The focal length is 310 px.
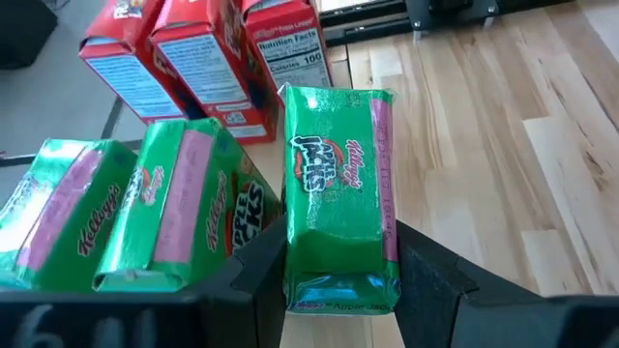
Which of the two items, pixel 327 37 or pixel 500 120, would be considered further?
pixel 327 37

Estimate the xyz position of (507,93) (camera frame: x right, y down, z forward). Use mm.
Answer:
(265, -113, 421)

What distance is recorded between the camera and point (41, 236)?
0.127 meters

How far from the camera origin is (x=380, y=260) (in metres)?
0.083

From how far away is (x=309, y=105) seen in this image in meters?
0.103

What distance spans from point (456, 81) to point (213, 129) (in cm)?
41.8

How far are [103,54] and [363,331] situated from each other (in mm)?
232

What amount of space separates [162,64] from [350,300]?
194 mm

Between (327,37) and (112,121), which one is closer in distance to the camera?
(327,37)

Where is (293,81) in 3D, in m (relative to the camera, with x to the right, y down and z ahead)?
(-0.012, -0.064, 0.210)

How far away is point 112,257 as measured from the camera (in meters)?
0.109

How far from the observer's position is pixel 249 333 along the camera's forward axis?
5.6 cm

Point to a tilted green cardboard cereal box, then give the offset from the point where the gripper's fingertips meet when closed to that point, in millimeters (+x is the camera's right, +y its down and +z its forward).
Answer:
(340, 197), offset (-2, -13, -21)

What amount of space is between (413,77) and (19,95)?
309.8 cm

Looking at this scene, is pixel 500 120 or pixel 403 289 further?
pixel 500 120

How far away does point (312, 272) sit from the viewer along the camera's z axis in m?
0.082

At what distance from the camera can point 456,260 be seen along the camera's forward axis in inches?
2.81

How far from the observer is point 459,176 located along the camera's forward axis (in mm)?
380
